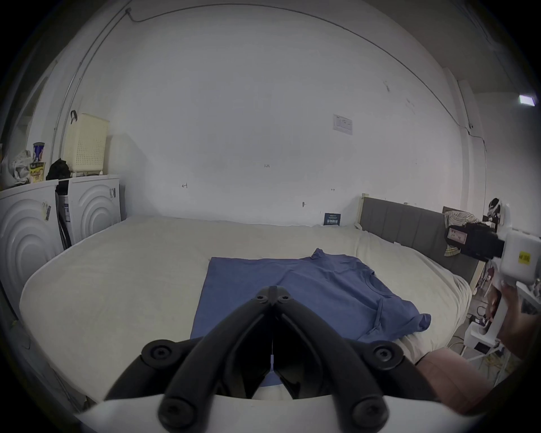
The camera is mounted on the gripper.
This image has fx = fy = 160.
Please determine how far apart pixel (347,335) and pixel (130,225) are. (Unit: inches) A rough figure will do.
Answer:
47 inches
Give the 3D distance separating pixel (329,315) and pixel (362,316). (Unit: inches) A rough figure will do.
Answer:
4 inches
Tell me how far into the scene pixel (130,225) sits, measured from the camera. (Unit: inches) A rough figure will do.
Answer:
30 inches
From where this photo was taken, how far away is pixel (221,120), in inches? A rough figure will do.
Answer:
43 inches
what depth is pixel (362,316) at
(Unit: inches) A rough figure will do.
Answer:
13 inches
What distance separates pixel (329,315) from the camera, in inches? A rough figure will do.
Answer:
14 inches
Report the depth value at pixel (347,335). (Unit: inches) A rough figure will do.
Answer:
11 inches
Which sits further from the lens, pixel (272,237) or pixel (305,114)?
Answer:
pixel (305,114)
